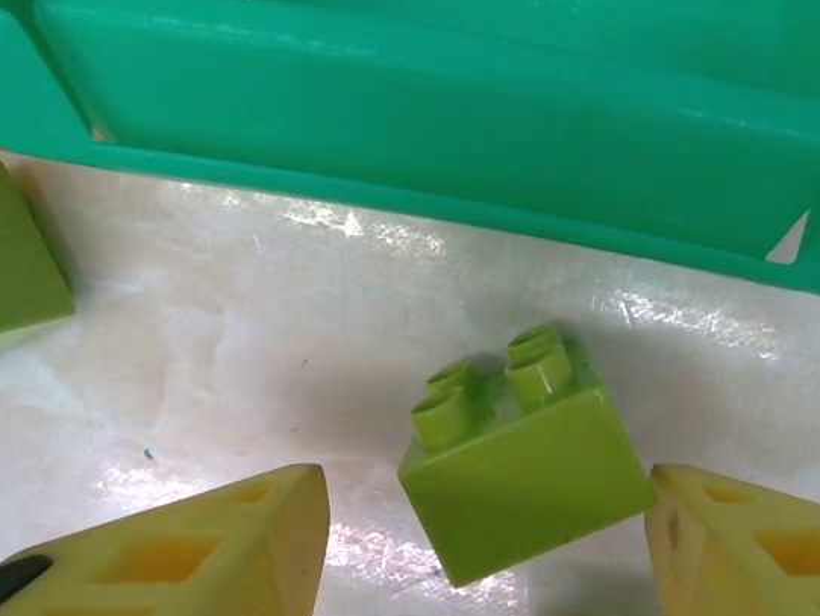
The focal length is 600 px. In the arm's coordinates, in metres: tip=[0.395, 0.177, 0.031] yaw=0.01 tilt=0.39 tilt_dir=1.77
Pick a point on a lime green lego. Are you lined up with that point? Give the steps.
Lime green lego: at (522, 463)
Spot straight below the gripper: (487, 494)
Offset right in the picture ≈ 0.006 m
Offset up in the picture ≈ 0.009 m
Picture right, in the arm's axes = (cos(yaw), sin(yaw)) = (cos(0.01), sin(0.01)) = (1.000, 0.010)
Picture up, in the arm's axes = (-sin(yaw), cos(yaw)) = (-0.010, 1.000)
Move = offset right × picture right + offset up × picture up = 0.006 × (1.000, 0.010) + 0.009 × (-0.010, 1.000) = (0.006, 0.009) m
Goal = tip + move = (0.395, 0.177) + (0.006, 0.009) = (0.401, 0.186) m
Distance to move = √(0.006² + 0.009²) = 0.011 m
Lined up (within 0.02 m)? 0.011 < 0.02, so yes
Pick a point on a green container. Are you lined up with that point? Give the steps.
Green container: at (660, 79)
Spot straight below the gripper: (487, 494)
Offset right in the picture ≈ 0.021 m
Offset up in the picture ≈ 0.057 m
Picture right, in the arm's axes = (cos(yaw), sin(yaw)) = (cos(0.01), sin(0.01)) = (1.000, 0.010)
Picture up, in the arm's axes = (-sin(yaw), cos(yaw)) = (-0.010, 1.000)
Move = offset right × picture right + offset up × picture up = 0.021 × (1.000, 0.010) + 0.057 × (-0.010, 1.000) = (0.020, 0.057) m
Goal = tip + move = (0.395, 0.177) + (0.020, 0.057) = (0.415, 0.234) m
Distance to move = √(0.020² + 0.057²) = 0.060 m
Lined up (within 0.02 m)? 0.060 ≥ 0.02, so no
